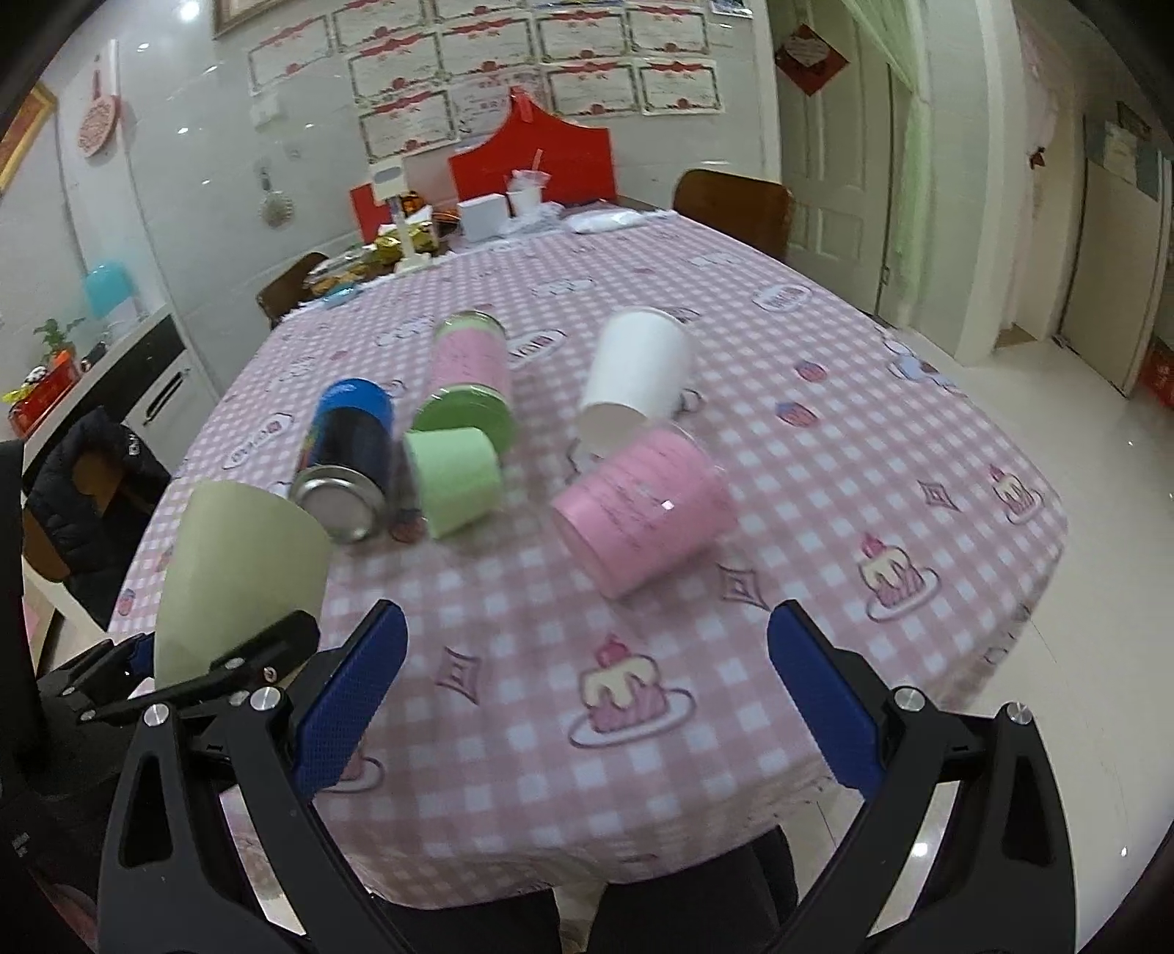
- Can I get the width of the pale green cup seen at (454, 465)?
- About 1.8 inches, judging by the image.
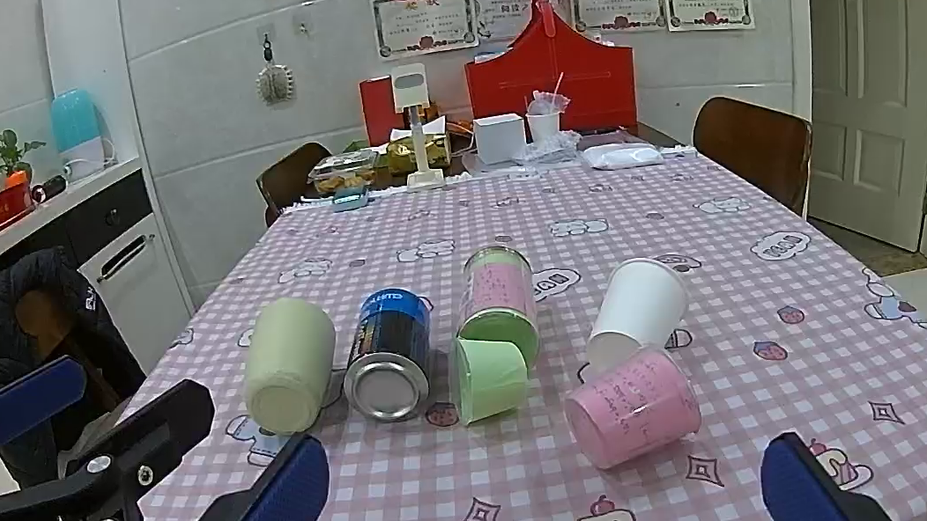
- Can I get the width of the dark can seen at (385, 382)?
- About 2.3 inches, judging by the image.
